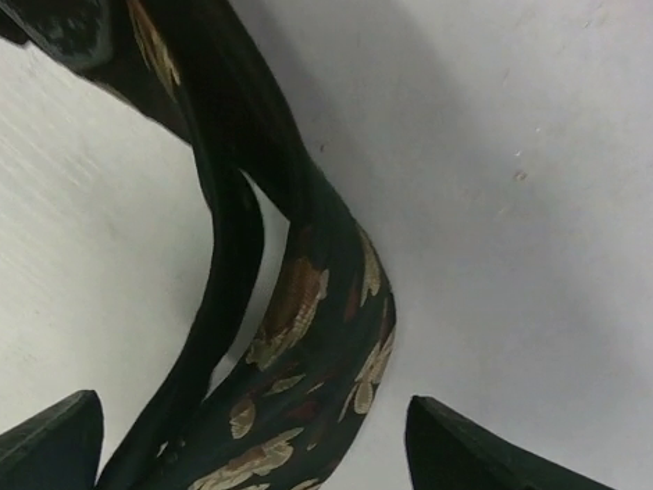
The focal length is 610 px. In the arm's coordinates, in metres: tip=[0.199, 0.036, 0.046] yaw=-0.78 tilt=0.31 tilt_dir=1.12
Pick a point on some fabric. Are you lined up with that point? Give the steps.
Fabric: pixel (225, 458)
Where the gripper would land: (251, 406)
Offset right in the image ≈ -0.006 m
Offset up in the image ≈ -0.016 m
Image right, in the arm's axes = (cos(yaw), sin(yaw)) = (cos(-0.78), sin(-0.78)) = (0.711, -0.703)
Image up, in the arm's axes = (-sin(yaw), cos(yaw)) = (0.703, 0.711)
Move = offset right × image right + offset up × image up = -0.006 × (0.711, -0.703) + (-0.016) × (0.703, 0.711) = (-0.016, -0.007) m
New position = tip + move = (0.199, 0.036) + (-0.016, -0.007) = (0.183, 0.029) m
Distance to move = √((-0.016)² + (-0.007)²) = 0.017 m
Lined up (within 0.02 m)? 0.017 < 0.02, so yes
